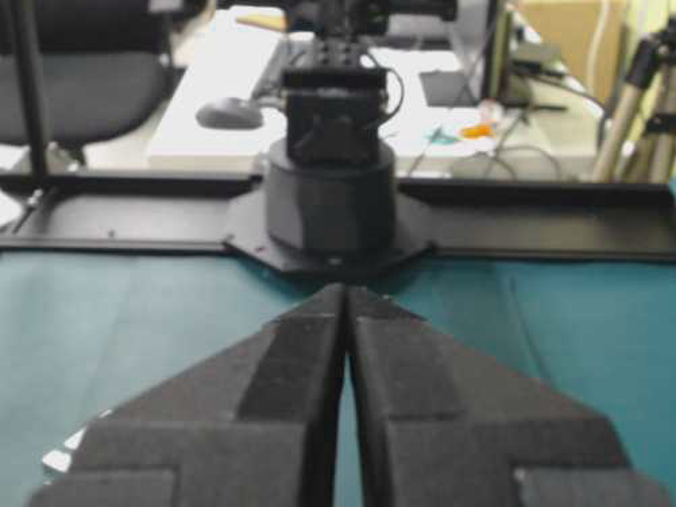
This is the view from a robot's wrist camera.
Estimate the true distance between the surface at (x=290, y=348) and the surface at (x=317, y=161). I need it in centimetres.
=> 66
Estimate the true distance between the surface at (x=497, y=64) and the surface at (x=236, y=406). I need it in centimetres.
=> 144
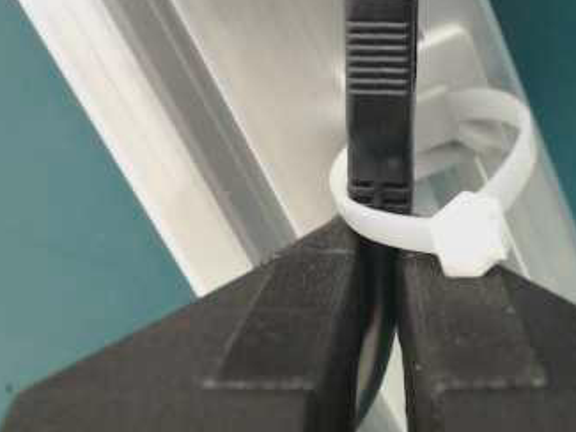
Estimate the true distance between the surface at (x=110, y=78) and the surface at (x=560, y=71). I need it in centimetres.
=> 8
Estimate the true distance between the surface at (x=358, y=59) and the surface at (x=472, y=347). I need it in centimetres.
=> 5
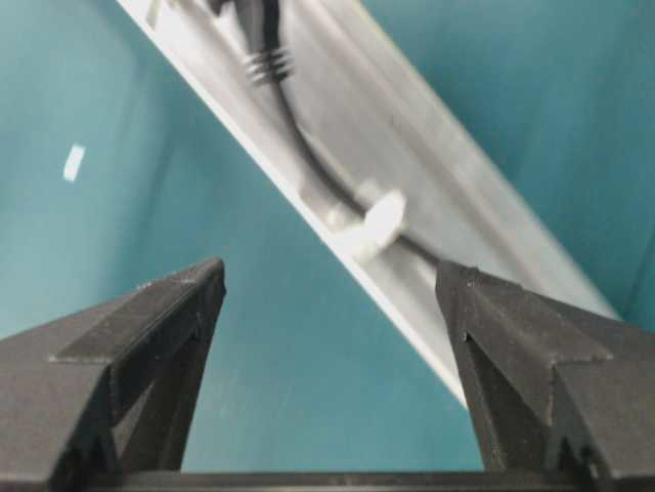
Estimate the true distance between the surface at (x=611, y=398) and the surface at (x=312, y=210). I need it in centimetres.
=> 16
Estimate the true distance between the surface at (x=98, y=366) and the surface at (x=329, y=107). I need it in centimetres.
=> 16
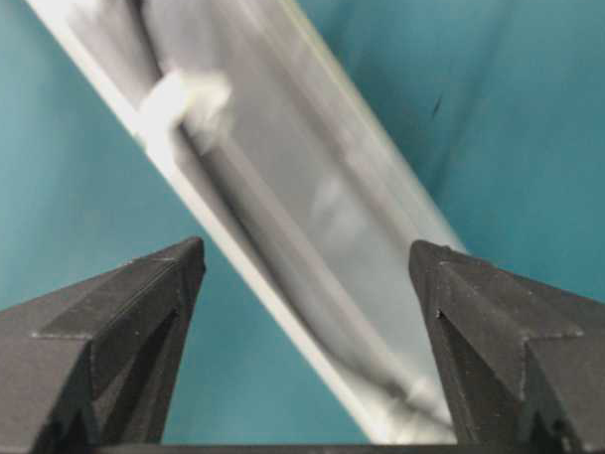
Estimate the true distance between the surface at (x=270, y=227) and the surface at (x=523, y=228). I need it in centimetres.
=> 10
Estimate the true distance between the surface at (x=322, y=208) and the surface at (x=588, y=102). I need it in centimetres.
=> 11
